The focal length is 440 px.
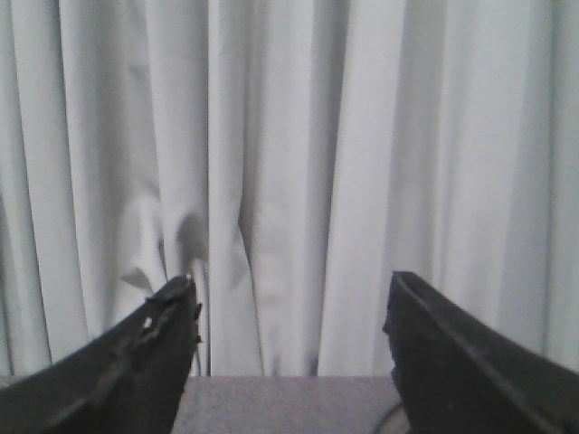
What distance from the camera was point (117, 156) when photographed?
67.2 cm

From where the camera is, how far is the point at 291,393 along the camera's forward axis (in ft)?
2.036

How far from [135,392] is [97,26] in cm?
66.5

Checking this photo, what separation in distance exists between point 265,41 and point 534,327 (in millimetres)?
568

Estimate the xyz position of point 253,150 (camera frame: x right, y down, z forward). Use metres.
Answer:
(-0.054, -0.072, 0.665)

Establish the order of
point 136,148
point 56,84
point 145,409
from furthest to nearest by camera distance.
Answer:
point 136,148
point 56,84
point 145,409

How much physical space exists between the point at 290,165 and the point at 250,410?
1.093ft

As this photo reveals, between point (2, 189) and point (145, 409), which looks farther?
point (2, 189)

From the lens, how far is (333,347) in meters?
0.671

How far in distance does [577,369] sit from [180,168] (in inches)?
25.75

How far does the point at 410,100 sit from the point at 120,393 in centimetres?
61.0

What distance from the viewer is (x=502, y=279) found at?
632 mm

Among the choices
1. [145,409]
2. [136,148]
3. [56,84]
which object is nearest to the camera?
[145,409]

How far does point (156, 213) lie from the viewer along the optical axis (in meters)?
0.688

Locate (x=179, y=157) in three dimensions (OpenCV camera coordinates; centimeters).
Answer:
(-16.0, -5.9, 64.6)

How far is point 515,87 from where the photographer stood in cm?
59.3

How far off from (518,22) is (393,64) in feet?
0.557

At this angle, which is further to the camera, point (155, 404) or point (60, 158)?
point (60, 158)

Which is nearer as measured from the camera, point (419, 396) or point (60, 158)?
point (419, 396)

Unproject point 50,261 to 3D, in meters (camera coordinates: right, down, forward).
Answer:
(-0.351, 0.092, 0.659)

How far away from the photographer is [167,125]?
0.638 m

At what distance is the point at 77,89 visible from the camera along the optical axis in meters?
0.614

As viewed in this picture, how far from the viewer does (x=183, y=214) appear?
25.96 inches
